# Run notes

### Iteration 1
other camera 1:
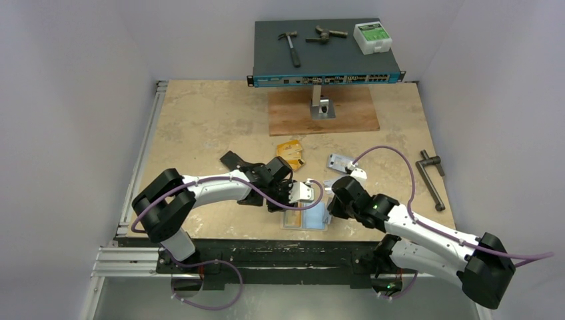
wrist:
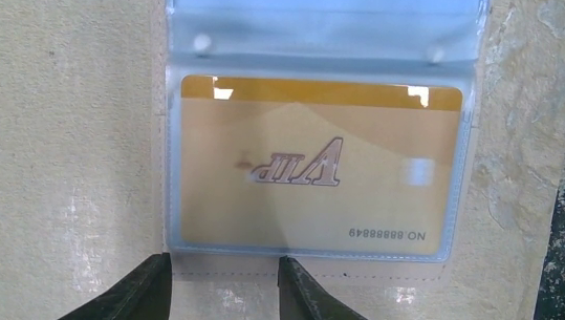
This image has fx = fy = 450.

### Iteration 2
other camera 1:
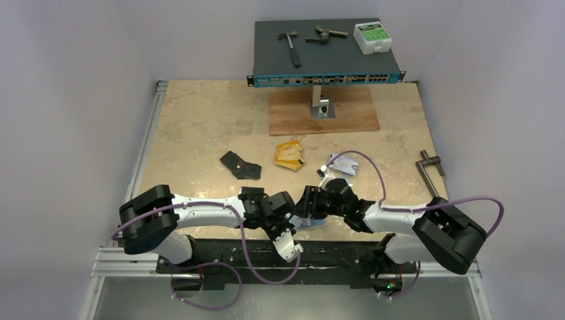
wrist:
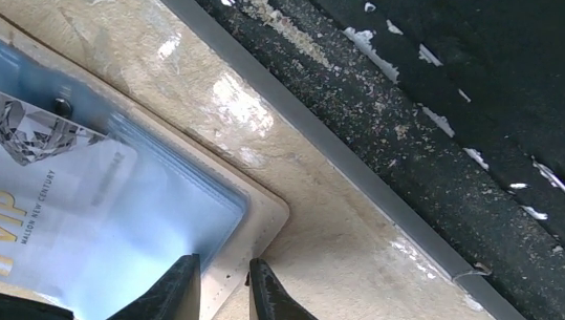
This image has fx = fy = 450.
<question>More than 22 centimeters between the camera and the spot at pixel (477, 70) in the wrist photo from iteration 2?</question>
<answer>No.</answer>

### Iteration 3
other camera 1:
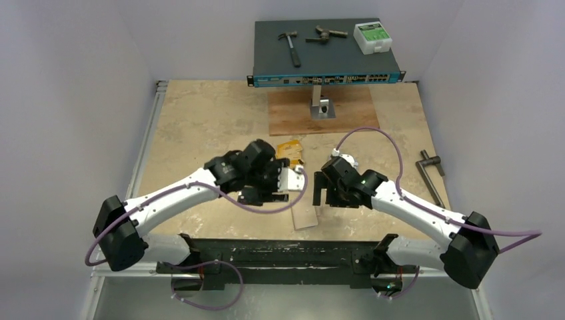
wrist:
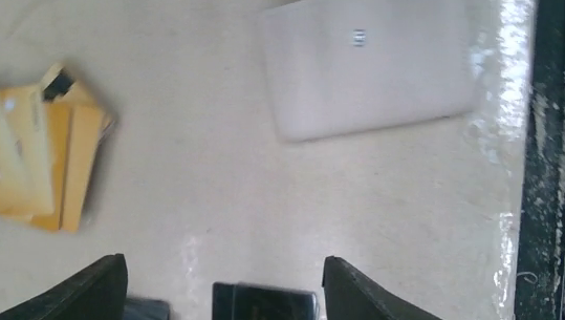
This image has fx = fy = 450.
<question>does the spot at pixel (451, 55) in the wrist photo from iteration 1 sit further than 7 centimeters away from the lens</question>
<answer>Yes.</answer>
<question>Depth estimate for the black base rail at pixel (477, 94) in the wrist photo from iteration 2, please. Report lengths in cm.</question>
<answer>11 centimeters or so.</answer>
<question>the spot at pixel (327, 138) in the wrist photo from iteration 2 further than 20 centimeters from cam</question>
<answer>No.</answer>
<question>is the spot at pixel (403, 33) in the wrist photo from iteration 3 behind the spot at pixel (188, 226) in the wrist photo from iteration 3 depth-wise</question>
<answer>No.</answer>
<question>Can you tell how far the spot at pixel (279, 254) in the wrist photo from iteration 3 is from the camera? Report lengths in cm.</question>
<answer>About 29 centimeters from the camera.</answer>
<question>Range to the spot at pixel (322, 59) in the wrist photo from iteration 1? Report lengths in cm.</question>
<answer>14 centimeters from the camera.</answer>
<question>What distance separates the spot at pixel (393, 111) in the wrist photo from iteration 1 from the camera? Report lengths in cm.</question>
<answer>15 centimeters.</answer>
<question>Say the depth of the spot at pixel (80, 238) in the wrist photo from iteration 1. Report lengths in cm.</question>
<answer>Its depth is about 15 centimeters.</answer>
